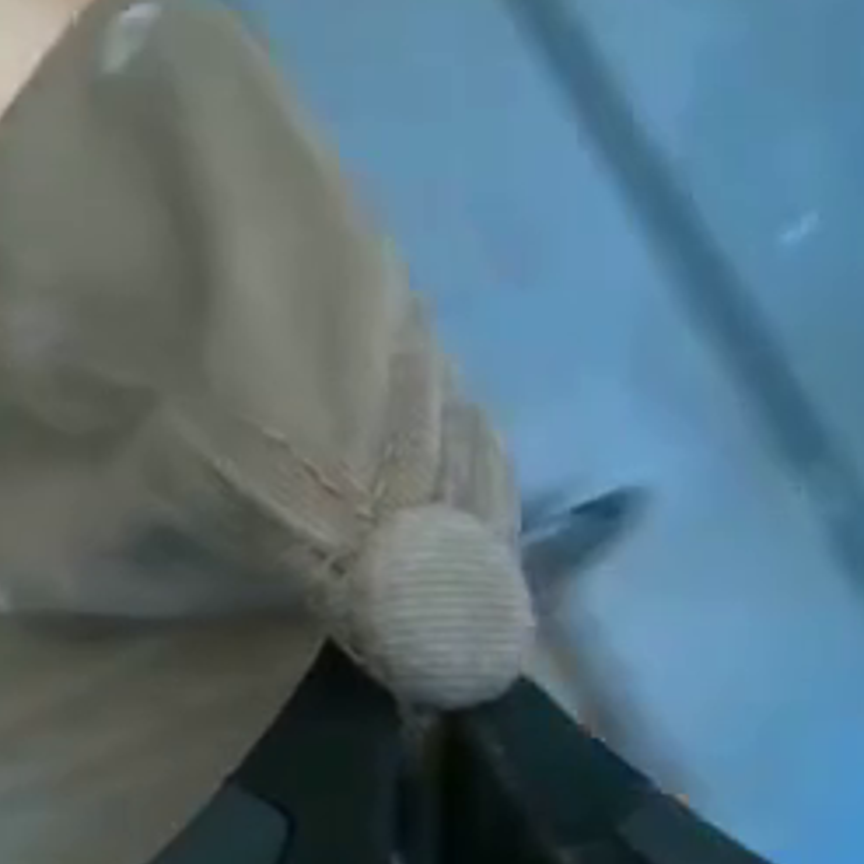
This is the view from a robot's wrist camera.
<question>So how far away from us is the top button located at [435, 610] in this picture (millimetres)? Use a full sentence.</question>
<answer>In this image, the depth of the top button located at [435, 610] is roughly 91 mm.</answer>
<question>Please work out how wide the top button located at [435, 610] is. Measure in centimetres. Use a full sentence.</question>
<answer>The true width of the top button located at [435, 610] is 1.5 cm.</answer>
